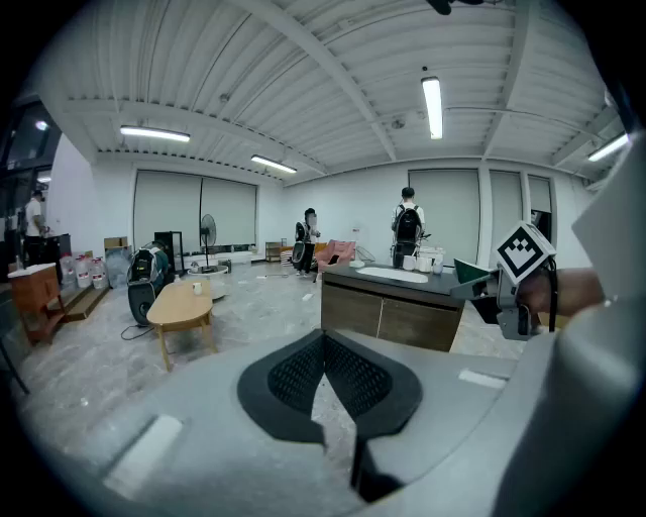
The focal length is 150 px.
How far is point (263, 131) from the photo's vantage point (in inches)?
89.91

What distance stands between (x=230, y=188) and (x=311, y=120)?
10.637ft

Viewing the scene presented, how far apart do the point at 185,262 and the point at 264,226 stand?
2.722 meters

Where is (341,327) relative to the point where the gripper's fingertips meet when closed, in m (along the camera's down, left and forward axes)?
(0.401, -0.115, 0.795)

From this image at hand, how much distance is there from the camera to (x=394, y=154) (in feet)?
8.918

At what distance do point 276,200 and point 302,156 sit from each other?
2.279 metres

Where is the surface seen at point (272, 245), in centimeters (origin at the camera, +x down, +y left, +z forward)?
(-35.2, 173.8, 511.7)

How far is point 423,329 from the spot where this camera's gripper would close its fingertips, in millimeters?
778

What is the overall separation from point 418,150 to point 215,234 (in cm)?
518.3

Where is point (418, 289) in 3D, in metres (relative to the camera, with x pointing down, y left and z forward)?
(0.157, -0.453, 0.640)

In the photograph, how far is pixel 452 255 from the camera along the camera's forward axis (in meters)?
2.686

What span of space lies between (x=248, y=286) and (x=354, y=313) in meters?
2.399

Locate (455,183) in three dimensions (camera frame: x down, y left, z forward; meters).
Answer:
(-1.585, -2.902, 2.488)

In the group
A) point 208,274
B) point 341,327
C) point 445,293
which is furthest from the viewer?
point 208,274

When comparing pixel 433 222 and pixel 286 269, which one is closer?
pixel 433 222

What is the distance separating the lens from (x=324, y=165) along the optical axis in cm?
394.7

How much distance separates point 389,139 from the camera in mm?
2363

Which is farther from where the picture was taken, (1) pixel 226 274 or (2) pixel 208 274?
(1) pixel 226 274

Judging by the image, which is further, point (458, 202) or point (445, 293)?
point (458, 202)

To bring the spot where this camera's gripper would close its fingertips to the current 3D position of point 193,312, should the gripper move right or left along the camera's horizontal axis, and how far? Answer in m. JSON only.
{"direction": "left", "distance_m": 0.887}

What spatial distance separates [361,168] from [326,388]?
4.402m

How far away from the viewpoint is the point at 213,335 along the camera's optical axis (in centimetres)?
121.9

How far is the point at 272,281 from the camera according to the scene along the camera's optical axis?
9.962 feet

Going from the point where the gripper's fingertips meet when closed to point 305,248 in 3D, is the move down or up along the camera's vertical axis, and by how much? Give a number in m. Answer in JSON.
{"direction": "up", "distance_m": 0.209}

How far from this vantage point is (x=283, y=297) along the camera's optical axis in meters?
2.281

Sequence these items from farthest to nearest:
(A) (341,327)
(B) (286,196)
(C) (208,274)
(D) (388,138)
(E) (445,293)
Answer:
(B) (286,196) > (D) (388,138) > (C) (208,274) > (A) (341,327) > (E) (445,293)

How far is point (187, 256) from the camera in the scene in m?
3.179
